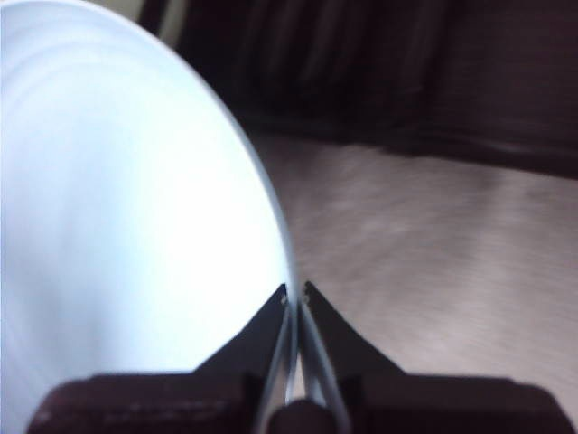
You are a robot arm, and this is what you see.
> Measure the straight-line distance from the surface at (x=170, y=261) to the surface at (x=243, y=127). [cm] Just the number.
15.8
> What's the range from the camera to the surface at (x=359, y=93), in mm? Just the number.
252
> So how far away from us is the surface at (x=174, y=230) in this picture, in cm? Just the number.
17.3
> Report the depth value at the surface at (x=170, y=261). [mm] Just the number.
176
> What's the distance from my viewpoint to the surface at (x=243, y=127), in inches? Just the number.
12.1
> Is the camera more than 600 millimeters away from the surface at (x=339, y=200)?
No.
